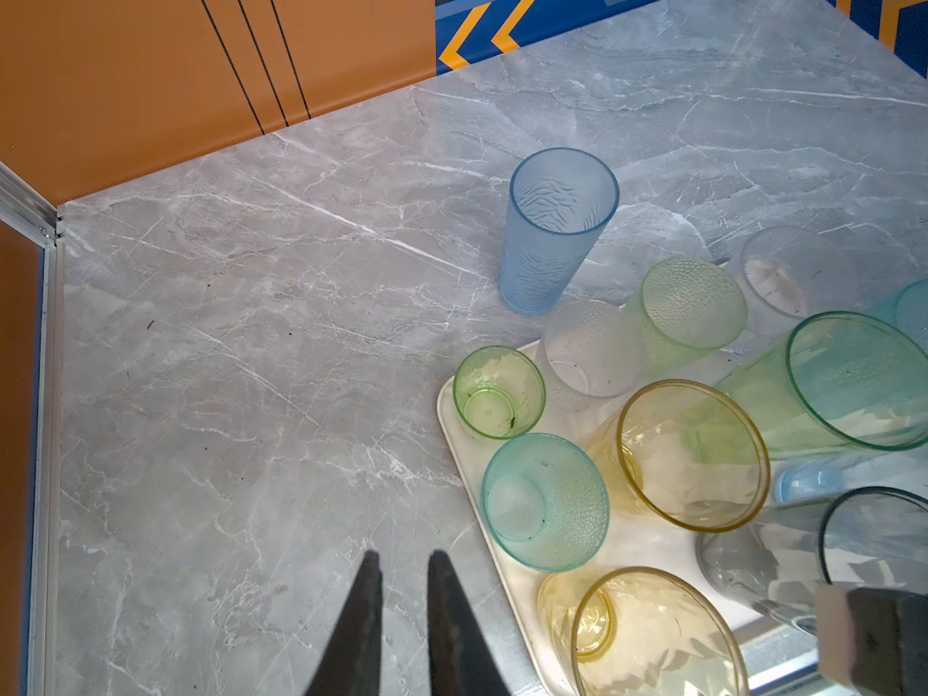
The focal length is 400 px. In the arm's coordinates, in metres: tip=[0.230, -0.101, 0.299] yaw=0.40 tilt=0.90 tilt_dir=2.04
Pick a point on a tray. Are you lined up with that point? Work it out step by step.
Tray: pixel (654, 543)
Spot straight below the gripper: (428, 552)
Gap right in the picture ≈ 0.192 m
Gap up in the picture ≈ 0.005 m
Picture right, in the arm's axes = (cos(yaw), sin(yaw)) = (cos(0.40), sin(0.40)) = (0.921, 0.389)
Picture up, in the arm's axes = (-sin(yaw), cos(yaw)) = (-0.389, 0.921)
Move = gap right × picture right + gap up × picture up = 0.192 × (0.921, 0.389) + 0.005 × (-0.389, 0.921) = (0.175, 0.079) m
Target = tip + move = (0.230, -0.101) + (0.175, 0.079) = (0.405, -0.022) m
Distance to move = √(0.175² + 0.079²) = 0.192 m
Lined up (within 0.02 m)? 0.192 ≥ 0.02, so no
